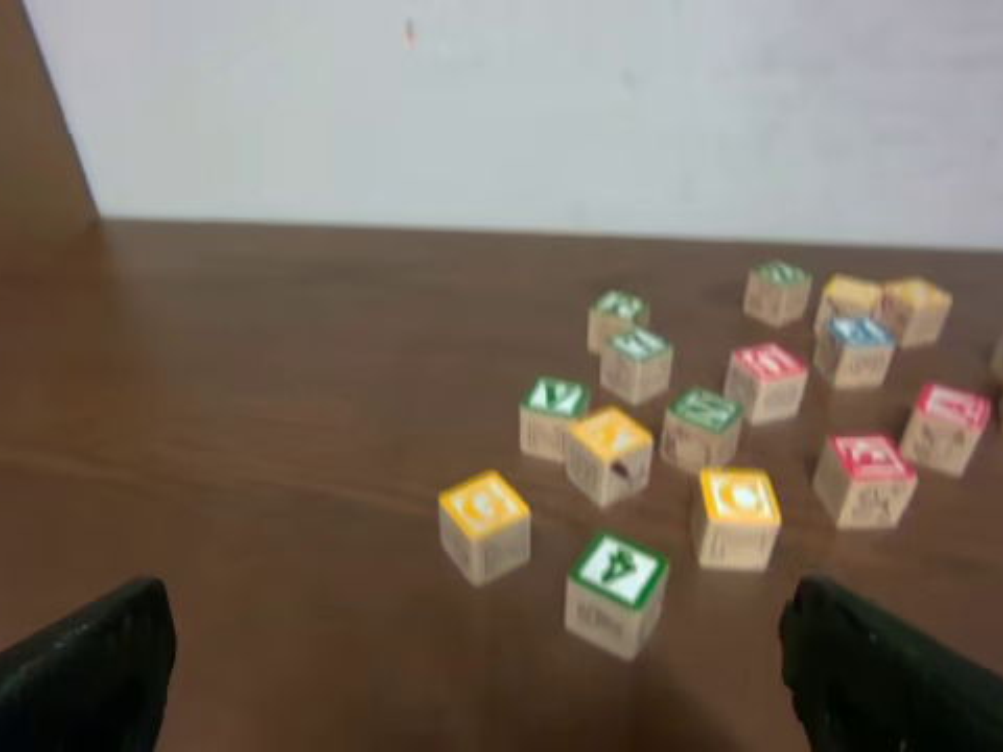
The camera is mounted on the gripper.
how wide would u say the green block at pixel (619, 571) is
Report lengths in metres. 0.029
